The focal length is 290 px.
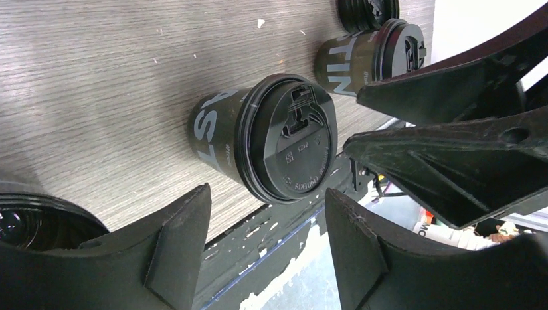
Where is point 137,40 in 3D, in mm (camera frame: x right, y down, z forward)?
(-98, -82, 204)

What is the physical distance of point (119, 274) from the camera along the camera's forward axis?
0.199 ft

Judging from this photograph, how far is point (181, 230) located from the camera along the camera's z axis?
10.1cm

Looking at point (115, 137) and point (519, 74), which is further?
point (115, 137)

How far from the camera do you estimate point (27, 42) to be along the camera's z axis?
16.3 centimetres

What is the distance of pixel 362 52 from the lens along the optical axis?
29.2 cm

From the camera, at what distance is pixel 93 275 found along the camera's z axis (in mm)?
52

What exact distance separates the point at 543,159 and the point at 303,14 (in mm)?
269

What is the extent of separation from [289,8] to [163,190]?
22.7 cm

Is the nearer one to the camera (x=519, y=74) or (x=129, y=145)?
(x=519, y=74)

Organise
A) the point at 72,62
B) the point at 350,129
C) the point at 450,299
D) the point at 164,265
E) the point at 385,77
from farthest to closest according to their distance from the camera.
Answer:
1. the point at 350,129
2. the point at 385,77
3. the point at 72,62
4. the point at 164,265
5. the point at 450,299

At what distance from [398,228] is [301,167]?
10.5 centimetres

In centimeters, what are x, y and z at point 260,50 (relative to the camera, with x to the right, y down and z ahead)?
(-1.4, -10.5, 28.8)

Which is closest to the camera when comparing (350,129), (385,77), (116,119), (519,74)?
(519,74)

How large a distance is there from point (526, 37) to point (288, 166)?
142 millimetres

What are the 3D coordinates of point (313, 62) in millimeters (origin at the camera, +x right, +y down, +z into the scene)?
(48, -114, 352)

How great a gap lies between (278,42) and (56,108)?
0.690 ft

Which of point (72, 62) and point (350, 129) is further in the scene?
point (350, 129)

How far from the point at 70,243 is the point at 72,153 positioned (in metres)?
0.095

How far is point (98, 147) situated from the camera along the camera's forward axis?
0.653 feet

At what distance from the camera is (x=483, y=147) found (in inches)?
5.12

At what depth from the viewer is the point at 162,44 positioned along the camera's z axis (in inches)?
8.59

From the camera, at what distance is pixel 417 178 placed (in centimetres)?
16.9
